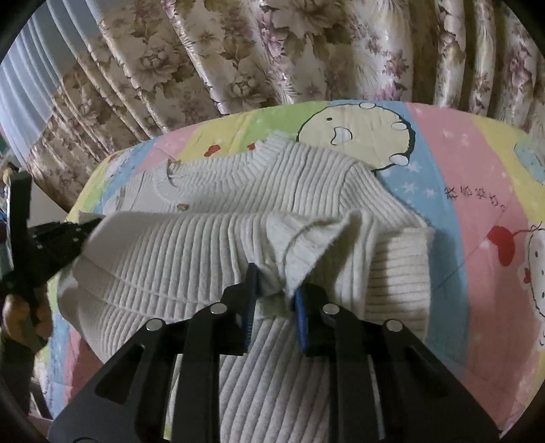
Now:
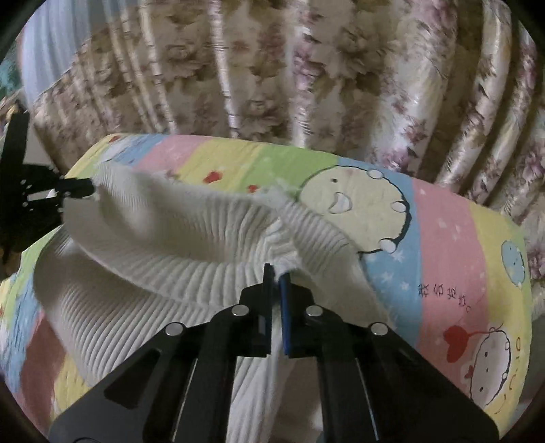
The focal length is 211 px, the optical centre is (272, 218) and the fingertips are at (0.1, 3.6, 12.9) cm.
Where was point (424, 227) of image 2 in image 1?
[431, 139]
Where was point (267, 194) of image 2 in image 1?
[266, 142]
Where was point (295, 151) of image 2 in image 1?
[285, 107]
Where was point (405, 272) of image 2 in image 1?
[426, 180]
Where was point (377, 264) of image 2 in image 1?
[395, 177]
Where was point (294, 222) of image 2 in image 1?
[298, 159]
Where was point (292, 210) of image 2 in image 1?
[294, 150]
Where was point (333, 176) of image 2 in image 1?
[327, 116]
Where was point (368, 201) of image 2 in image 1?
[367, 128]
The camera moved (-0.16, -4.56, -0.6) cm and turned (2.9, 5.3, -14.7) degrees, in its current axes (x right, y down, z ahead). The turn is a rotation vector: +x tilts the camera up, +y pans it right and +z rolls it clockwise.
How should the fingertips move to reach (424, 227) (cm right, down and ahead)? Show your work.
In image 1: (431, 139)
Lens distortion: too large to triangulate
Depth by eye ≈ 20.3 cm
Right of the camera ≈ 18.1 cm
Down from the camera ≈ 1.1 cm
From the fingertips = (right, down, depth) − fingertips = (18.1, 1.1, 20.3) − (0.1, 3.6, 12.9) = (18.0, -2.5, 7.4) cm
Would the fingertips close on that exact spot? no
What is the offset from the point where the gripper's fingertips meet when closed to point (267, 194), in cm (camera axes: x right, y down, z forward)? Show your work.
In image 1: (266, 142)
Lens distortion: too large to triangulate
Depth by eye ≈ 23.1 cm
Right of the camera = (x − centre x) × depth / focal length = (267 − 272) × 23.1 / 211 = -0.5 cm
Down from the camera = (y − centre y) × depth / focal length = (194 − 218) × 23.1 / 211 = -2.6 cm
From the fingertips = (right, down, depth) − fingertips = (-0.5, -2.6, 23.1) − (0.1, 3.6, 12.9) = (-0.6, -6.2, 10.2) cm
Would the fingertips close on that exact spot? no
